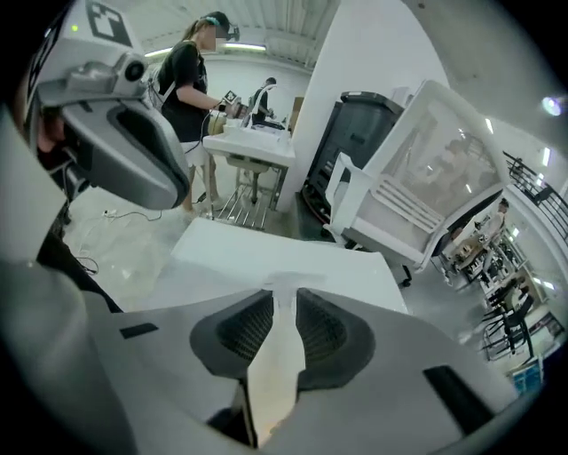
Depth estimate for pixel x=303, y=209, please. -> 122.4 centimeters.
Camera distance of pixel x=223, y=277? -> 16.2 centimeters.
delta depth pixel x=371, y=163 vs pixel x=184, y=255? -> 19.7 centimeters.
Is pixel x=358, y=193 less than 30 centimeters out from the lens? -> Nope.
